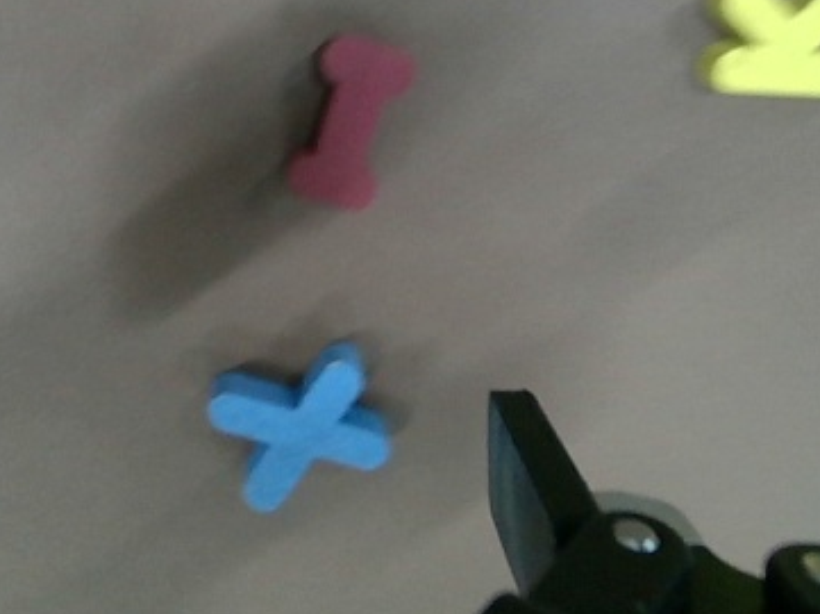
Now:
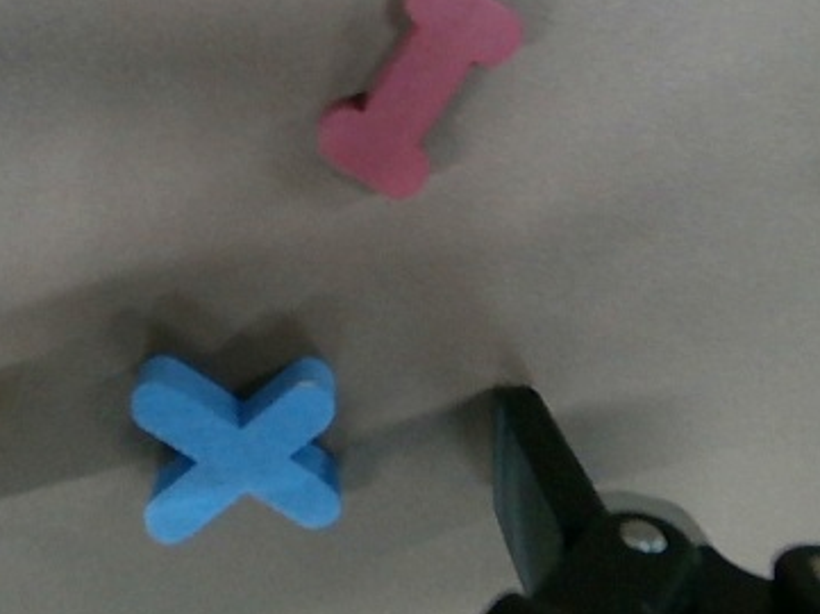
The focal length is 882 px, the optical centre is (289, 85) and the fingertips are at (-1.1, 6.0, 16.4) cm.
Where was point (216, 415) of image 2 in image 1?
[275, 405]
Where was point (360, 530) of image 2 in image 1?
[407, 463]
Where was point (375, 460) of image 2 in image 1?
[404, 405]
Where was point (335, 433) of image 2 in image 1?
[367, 392]
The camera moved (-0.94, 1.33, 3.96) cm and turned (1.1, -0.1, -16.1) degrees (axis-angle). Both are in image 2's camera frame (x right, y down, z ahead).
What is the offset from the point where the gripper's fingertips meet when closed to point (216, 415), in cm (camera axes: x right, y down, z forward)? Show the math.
Match in image 1: (275, 405)
Lens distortion: small
With the camera's turn undone = (275, 405) rotated by (-1.1, 0.1, 16.1) degrees = (185, 408)
Shift in x = 185 − 216 = -31 px
Pixels from centre = 185 − 289 = -104 px
Depth = (focal length × move right − pixels from centre × move ahead) ÷ shift = (882 × (-0.94) − (-104) × 3.96) ÷ (-31) = (-829.08 − (-411.84)) ÷ (-31) = -417.24 ÷ (-31) = 13.5 cm
Right of the camera = (x − centre x) × depth ÷ focal length = (216 − 289) × 13.5 ÷ 882 = -1.1 cm
Down from the camera = (y − centre y) × depth ÷ focal length = (415 − 85) × 13.5 ÷ 882 = 5.1 cm
Offset = (right, down, depth) − fingertips = (-1.1, 5.1, 13.5) − (-1.1, 6.0, 16.4) = (0.0, -0.9, -2.9) cm
If I closed now, would that point be between the fingertips? maybe
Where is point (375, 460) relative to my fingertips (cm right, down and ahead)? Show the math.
Match in image 1: (404, 405)
Lens distortion: small
With the camera's turn undone = (404, 405) rotated by (-1.1, 0.1, 16.1) degrees = (310, 444)
Shift in x = 310 − 375 = -65 px
Pixels from centre = 310 − 289 = 21 px
Depth = (focal length × move right − pixels from centre × move ahead) ÷ shift = (882 × (-0.94) − 21 × 3.96) ÷ (-65) = (-829.08 − 83.16) ÷ (-65) = -912.24 ÷ (-65) = 14.0 cm
Right of the camera = (x − centre x) × depth ÷ focal length = (375 − 289) × 14.0 ÷ 882 = 1.4 cm
Down from the camera = (y − centre y) × depth ÷ focal length = (460 − 85) × 14.0 ÷ 882 = 6.0 cm
Offset = (right, down, depth) − fingertips = (1.4, 6.0, 14.0) − (-1.1, 6.0, 16.4) = (2.5, 0.0, -2.4) cm
If I closed now, would that point be between the fingertips? maybe
